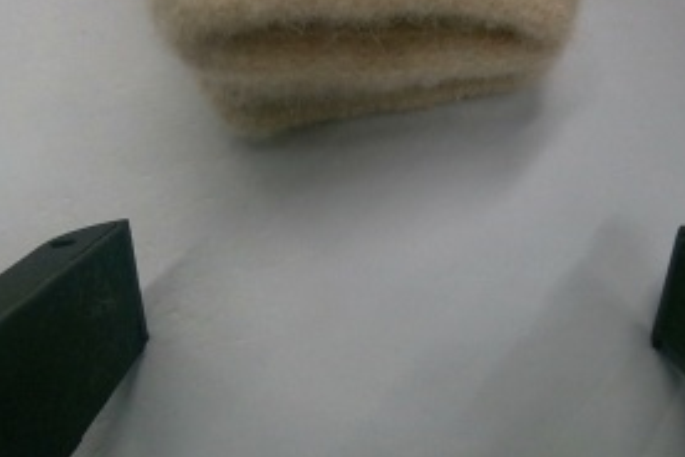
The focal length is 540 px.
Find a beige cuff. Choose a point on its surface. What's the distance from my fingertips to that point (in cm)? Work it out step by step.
Where the fingertips would meet: at (388, 235), depth ~ 10.8 cm
Beige cuff: at (366, 36), depth ~ 8.8 cm
Ahead = object depth - fingertip depth = 8.8 - 10.8 = -2.0 cm
Right of the fingertips ~ -0.5 cm
Down from the fingertips ~ -3.2 cm
Straight-line distance = sqrt(ahead**2 + right**2 + down**2) = sqrt((-2.0)**2 + (-0.5)**2 + (-3.2)**2) = 3.8 cm
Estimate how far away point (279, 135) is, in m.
0.12
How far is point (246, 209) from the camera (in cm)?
10.8
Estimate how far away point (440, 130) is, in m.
0.12
